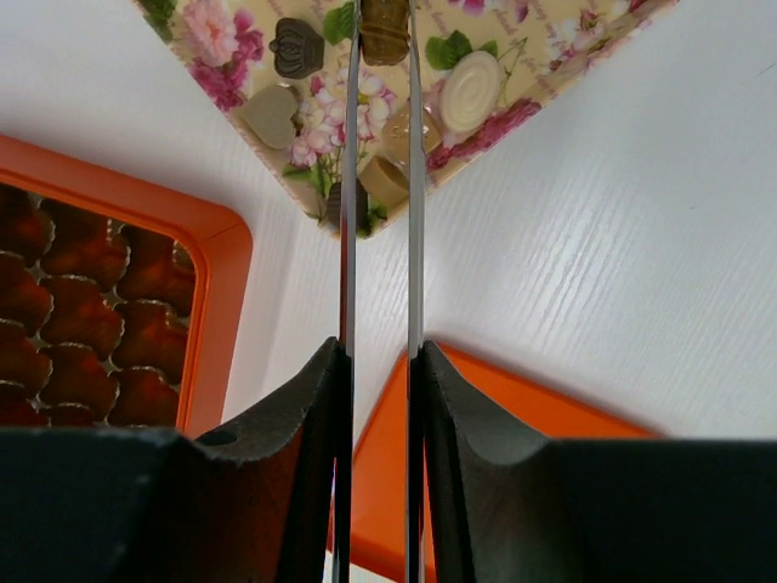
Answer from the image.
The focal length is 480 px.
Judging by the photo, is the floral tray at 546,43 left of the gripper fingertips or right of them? Right.
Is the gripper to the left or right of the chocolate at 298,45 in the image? Right.
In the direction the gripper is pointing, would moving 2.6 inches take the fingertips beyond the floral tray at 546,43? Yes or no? No.
